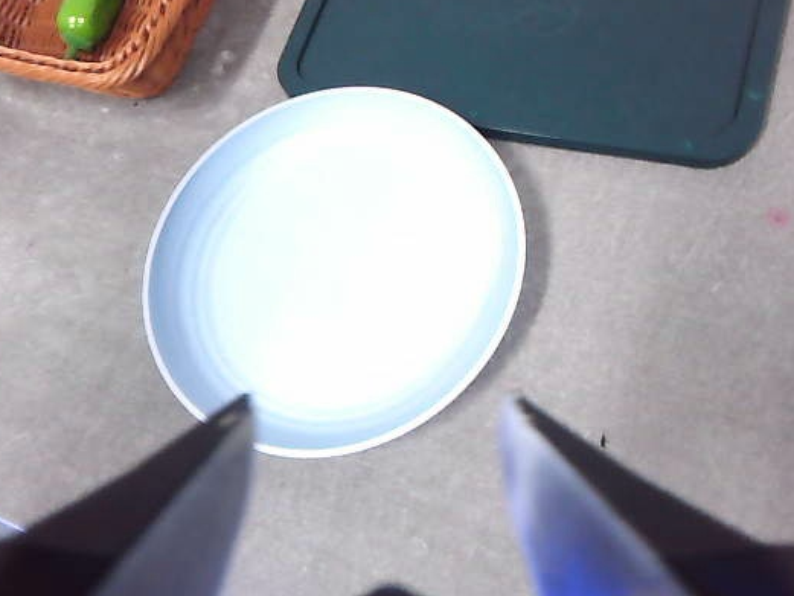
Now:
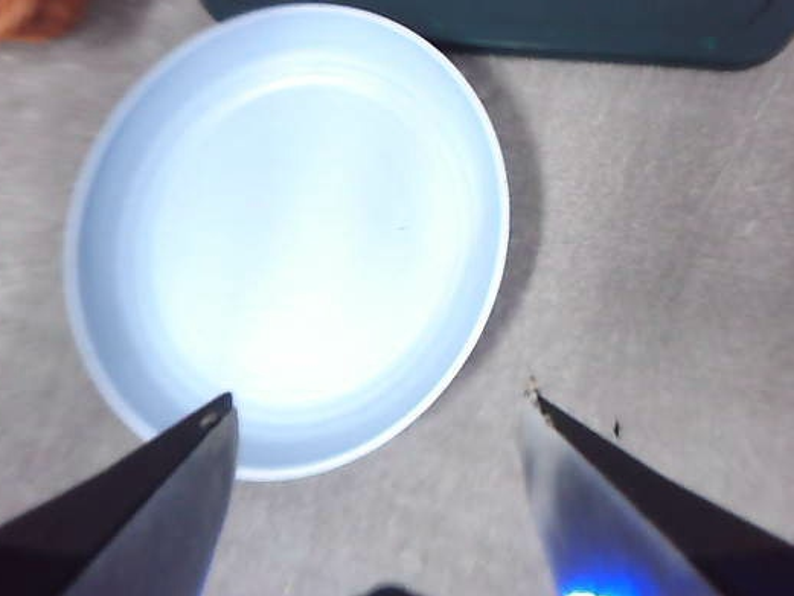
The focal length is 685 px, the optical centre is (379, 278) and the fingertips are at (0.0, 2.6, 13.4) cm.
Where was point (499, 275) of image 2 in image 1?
[512, 309]
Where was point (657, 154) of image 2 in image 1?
[644, 226]
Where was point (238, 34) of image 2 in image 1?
[307, 105]
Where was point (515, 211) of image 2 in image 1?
[527, 261]
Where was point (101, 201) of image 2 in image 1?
[176, 229]
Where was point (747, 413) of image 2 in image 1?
[711, 434]
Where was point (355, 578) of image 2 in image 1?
[368, 559]
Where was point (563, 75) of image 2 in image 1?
[571, 161]
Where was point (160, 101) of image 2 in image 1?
[236, 152]
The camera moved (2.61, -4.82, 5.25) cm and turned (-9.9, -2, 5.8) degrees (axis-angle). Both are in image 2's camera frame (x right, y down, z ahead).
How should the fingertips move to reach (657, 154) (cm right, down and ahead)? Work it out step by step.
In image 1: (644, 226)
Lens distortion: small
With the camera's turn undone = (644, 226) rotated by (9.9, 2, -5.8) degrees = (668, 73)
Disparity in y = 73 − 154 = -81 px
Pixels from centre = 73 − 278 = -205 px
Depth = (focal length × move down − pixels from centre × move ahead) / disparity = (685 × (-4.82) − (-205) × 5.25) / (-81) = (-3301.7 − (-1076.25)) / (-81) = -2225.45 / (-81) = 27.5 cm
Right of the camera = (x − centre x) × depth / focal length = (657 − 379) × 27.5 / 685 = 11.2 cm
Down from the camera = (y − centre y) × depth / focal length = (154 − 278) × 27.5 / 685 = -5.0 cm
Offset = (right, down, depth) − fingertips = (11.2, -5.0, 27.5) − (0.0, 2.6, 13.4) = (11.2, -7.6, 14.1) cm
Is that point where the fingertips would close? no
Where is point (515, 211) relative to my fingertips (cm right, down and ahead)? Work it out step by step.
In image 1: (527, 261)
Lens distortion: small
With the camera's turn undone = (527, 261) rotated by (9.9, 2, -5.8) degrees = (547, 124)
Disparity in y = 124 − 211 = -87 px
Pixels from centre = 124 − 278 = -154 px
Depth = (focal length × move down − pixels from centre × move ahead) / disparity = (685 × (-4.82) − (-154) × 5.25) / (-87) = (-3301.7 − (-808.5)) / (-87) = -2493.2 / (-87) = 28.7 cm
Right of the camera = (x − centre x) × depth / focal length = (515 − 379) × 28.7 / 685 = 5.7 cm
Down from the camera = (y − centre y) × depth / focal length = (211 − 278) × 28.7 / 685 = -2.8 cm
Offset = (right, down, depth) − fingertips = (5.7, -2.8, 28.7) − (0.0, 2.6, 13.4) = (5.7, -5.4, 15.3) cm
Is that point where the fingertips would close? no
